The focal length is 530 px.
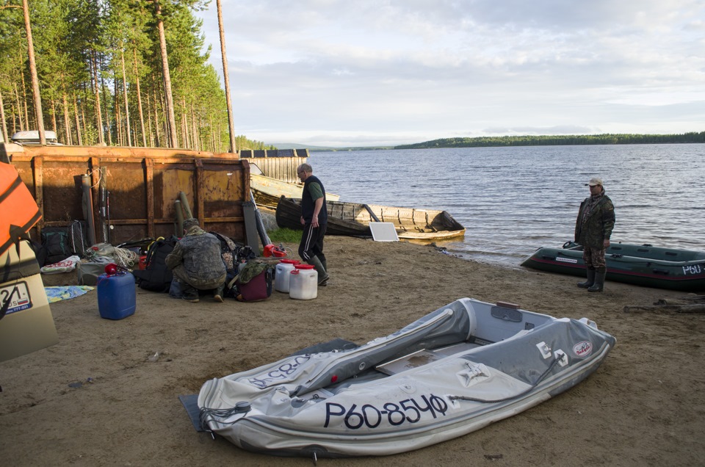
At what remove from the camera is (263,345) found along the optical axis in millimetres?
6117

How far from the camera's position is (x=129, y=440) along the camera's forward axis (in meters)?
3.88

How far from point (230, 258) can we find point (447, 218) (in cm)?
1260

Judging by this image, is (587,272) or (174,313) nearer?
(174,313)

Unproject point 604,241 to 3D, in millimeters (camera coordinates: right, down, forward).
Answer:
(4468, 150, 9312)

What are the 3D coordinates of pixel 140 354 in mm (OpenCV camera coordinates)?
(-2327, 1327, 5773)

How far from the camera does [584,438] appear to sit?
13.5ft

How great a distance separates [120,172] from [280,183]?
11618mm

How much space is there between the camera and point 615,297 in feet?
31.1

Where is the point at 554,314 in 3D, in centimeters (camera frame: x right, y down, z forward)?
(306, 123, 795)

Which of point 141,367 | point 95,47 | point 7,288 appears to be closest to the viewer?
point 7,288

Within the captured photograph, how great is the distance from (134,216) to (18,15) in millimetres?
23657

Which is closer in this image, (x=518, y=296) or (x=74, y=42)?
(x=518, y=296)

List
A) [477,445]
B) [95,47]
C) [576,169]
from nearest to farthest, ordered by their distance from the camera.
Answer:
[477,445] < [95,47] < [576,169]

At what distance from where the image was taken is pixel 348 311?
776 cm

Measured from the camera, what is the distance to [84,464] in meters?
3.54

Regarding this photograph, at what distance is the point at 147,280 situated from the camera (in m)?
8.34

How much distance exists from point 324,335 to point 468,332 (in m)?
1.79

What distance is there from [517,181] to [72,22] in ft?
124

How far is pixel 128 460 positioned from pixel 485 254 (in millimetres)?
13782

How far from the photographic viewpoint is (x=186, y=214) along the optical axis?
10508mm

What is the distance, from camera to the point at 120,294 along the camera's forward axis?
675cm

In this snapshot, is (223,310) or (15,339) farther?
(223,310)
